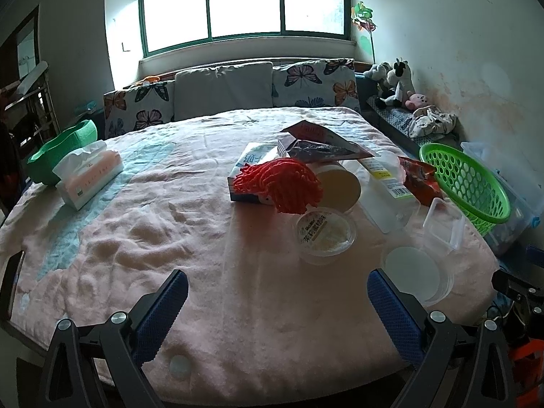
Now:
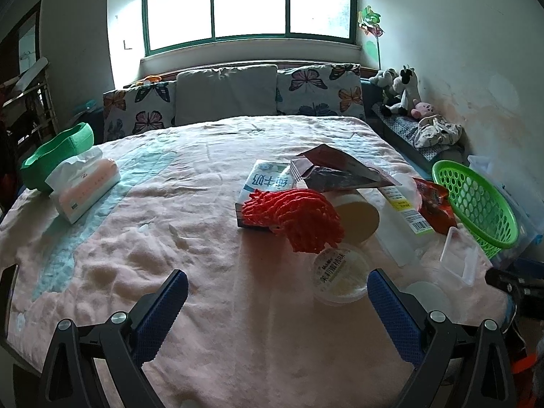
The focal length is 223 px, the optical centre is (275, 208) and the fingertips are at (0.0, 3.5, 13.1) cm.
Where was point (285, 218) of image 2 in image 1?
[268, 181]
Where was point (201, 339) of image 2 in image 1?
[193, 297]
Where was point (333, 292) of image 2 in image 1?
[315, 249]
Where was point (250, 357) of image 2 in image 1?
[237, 311]
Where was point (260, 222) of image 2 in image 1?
[248, 190]
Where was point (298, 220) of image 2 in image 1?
[279, 181]
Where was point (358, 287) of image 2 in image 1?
[338, 242]
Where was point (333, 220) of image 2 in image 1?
[312, 182]
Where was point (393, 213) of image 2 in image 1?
[376, 183]
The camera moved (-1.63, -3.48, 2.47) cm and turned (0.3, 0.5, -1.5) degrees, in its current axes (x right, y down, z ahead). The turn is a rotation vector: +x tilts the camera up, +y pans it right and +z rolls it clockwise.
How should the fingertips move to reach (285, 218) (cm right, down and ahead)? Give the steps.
Match in image 1: (268, 181)
Lens distortion: small
With the camera's turn undone = (268, 181) rotated by (-0.3, -0.5, 1.5) degrees = (267, 182)
Disparity in y = 182 - 218 = -36 px
Pixels from centre = 182 - 208 = -26 px
Depth = (focal length · move down - pixels from centre · move ahead) / disparity = (223 · (-3.48) - (-26) · 2.47) / (-36) = (-776.04 - (-64.22)) / (-36) = -711.82 / (-36) = 19.8 cm
Right of the camera = (x - centre x) · depth / focal length = (285 - 275) · 19.8 / 223 = 0.9 cm
Down from the camera = (y - centre y) · depth / focal length = (218 - 208) · 19.8 / 223 = 0.9 cm
Offset = (right, down, depth) - fingertips = (0.9, 0.9, 19.8) - (0.0, 3.5, 13.1) = (0.9, -2.6, 6.7) cm
Is that point where the fingertips would close? no
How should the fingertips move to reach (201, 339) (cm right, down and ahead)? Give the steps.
Match in image 1: (193, 297)
Lens distortion: too large to triangulate
Estimated depth ≈ 17.3 cm
Right of the camera ≈ -6.9 cm
Down from the camera ≈ 12.3 cm
Offset = (right, down, depth) - fingertips = (-6.9, 12.3, 17.3) - (0.0, 3.5, 13.1) = (-6.9, 8.8, 4.2) cm
Is that point where the fingertips would close? no
